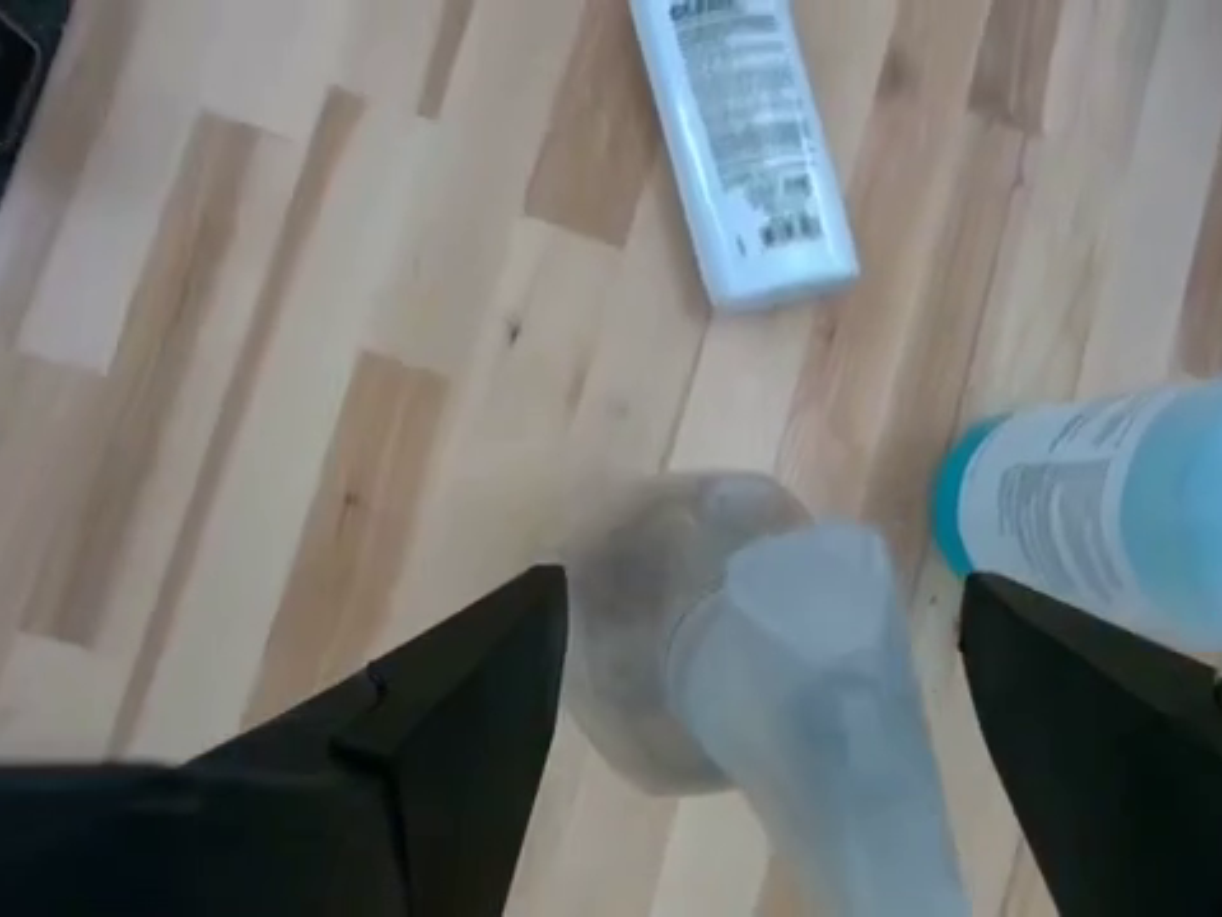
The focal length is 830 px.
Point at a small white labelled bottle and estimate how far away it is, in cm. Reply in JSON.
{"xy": [757, 182], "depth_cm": 32.9}
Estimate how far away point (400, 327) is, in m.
0.337
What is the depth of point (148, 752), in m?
0.314
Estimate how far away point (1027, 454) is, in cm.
30.4
